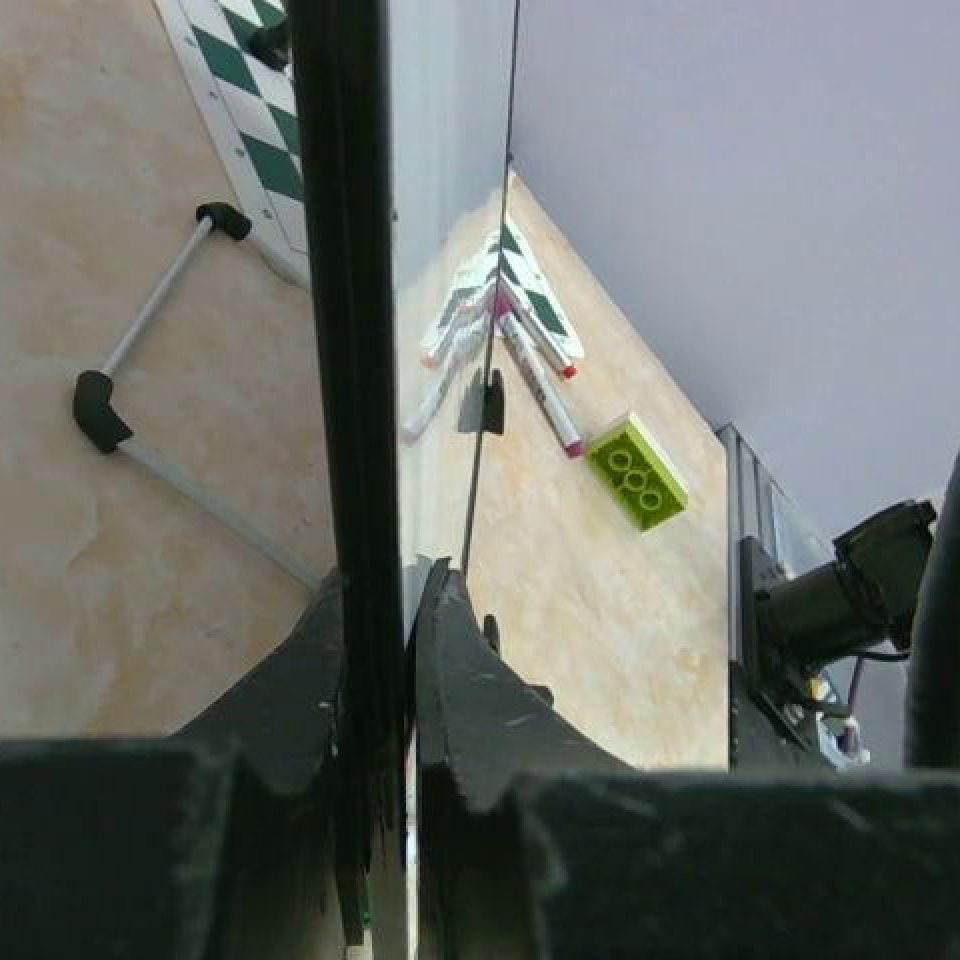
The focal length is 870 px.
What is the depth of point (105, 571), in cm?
23.7
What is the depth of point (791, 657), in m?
0.592
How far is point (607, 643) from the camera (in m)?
0.436
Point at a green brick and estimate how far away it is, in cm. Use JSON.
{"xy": [639, 471], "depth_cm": 53.8}
